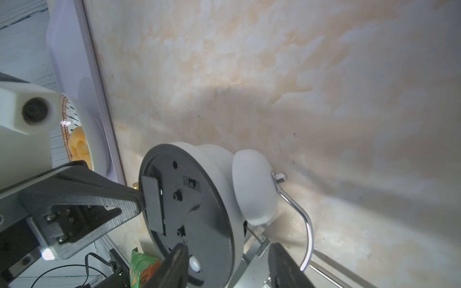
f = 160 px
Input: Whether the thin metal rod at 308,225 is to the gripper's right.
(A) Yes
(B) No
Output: (A) Yes
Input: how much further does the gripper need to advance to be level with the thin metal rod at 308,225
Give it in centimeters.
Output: 2.4 centimeters
